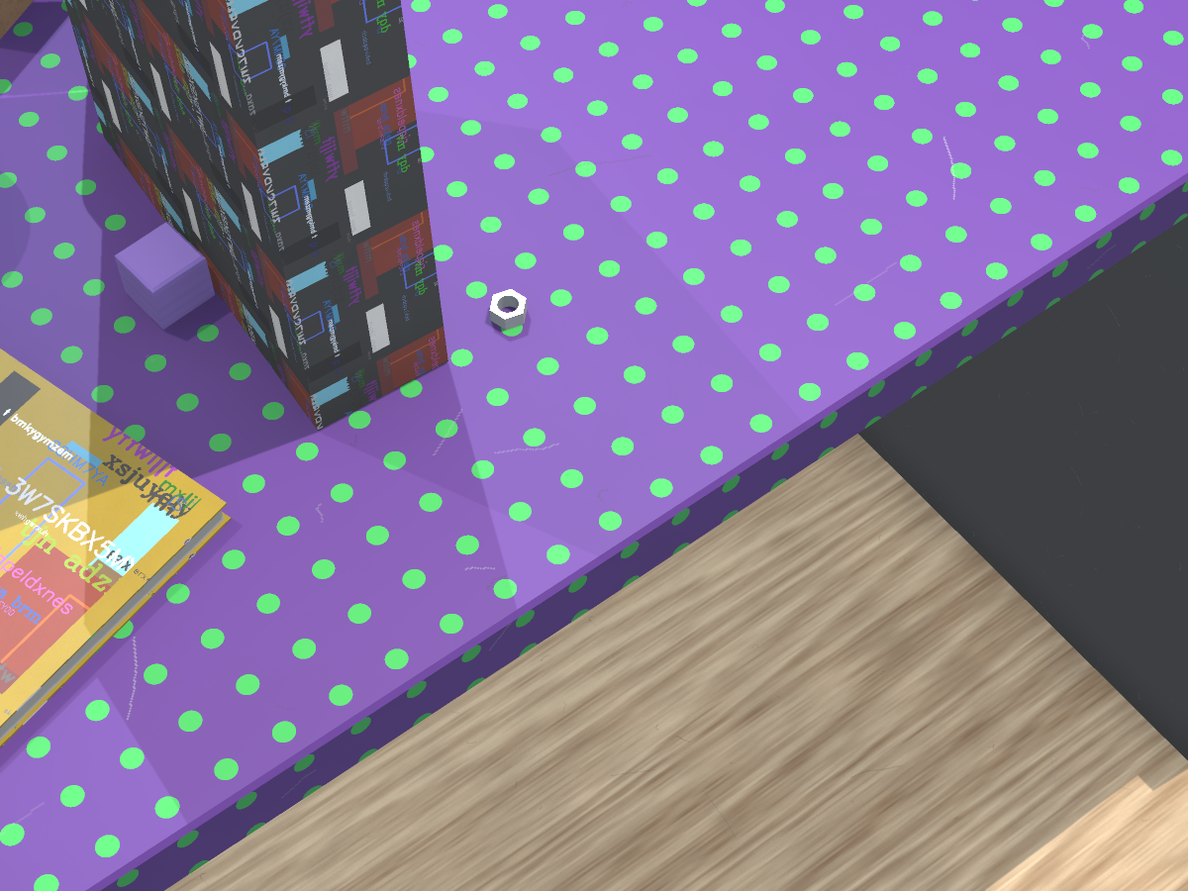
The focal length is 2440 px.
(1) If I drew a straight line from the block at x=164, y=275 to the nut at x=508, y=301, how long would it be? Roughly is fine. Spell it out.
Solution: Five inches
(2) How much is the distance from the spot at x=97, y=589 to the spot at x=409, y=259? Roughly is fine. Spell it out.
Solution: Six inches
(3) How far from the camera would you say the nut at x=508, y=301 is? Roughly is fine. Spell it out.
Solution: Thirty-seven inches
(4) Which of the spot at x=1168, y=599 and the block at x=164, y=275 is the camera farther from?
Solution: The spot at x=1168, y=599
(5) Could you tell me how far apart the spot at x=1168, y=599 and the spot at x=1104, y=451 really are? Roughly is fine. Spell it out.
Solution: Four inches
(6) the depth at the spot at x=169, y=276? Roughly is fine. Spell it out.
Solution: Thirty-six inches
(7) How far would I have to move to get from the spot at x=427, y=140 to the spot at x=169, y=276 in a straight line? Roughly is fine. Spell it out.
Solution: Five inches
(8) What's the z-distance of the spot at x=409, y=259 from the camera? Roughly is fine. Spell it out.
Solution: Thirty-four inches
